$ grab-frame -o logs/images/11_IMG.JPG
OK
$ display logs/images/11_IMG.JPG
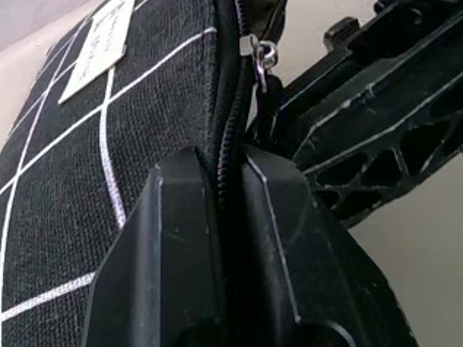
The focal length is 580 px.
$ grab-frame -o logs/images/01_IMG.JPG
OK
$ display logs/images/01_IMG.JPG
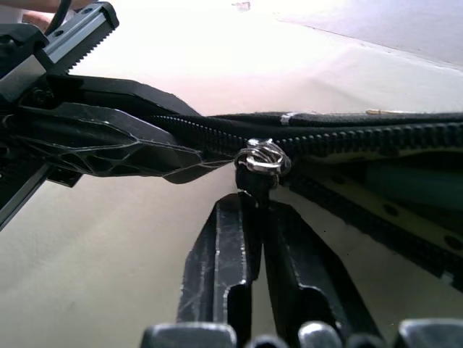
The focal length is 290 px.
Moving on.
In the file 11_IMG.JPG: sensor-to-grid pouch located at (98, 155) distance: 0.128 m
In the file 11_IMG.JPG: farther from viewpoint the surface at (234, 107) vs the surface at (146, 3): the surface at (146, 3)
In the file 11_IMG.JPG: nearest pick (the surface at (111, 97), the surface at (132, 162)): the surface at (132, 162)
